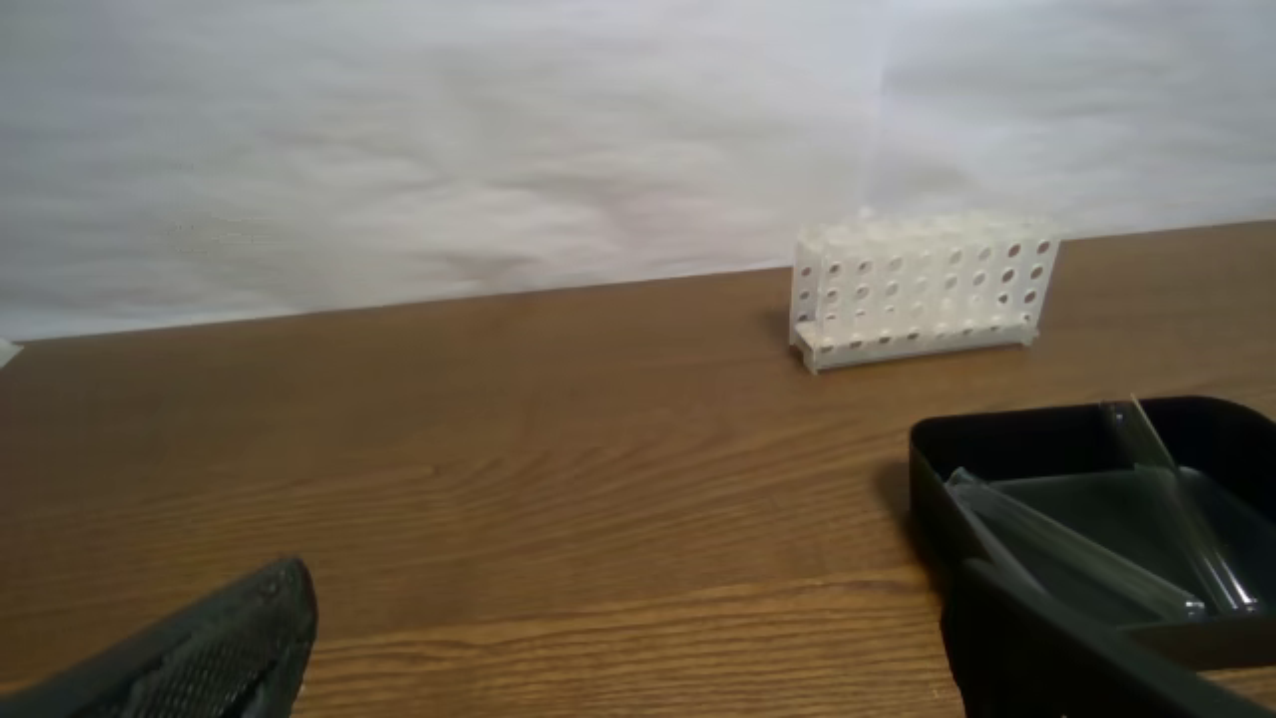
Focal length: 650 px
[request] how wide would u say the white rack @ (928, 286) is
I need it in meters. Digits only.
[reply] 0.099
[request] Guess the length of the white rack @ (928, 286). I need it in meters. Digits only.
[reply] 0.187
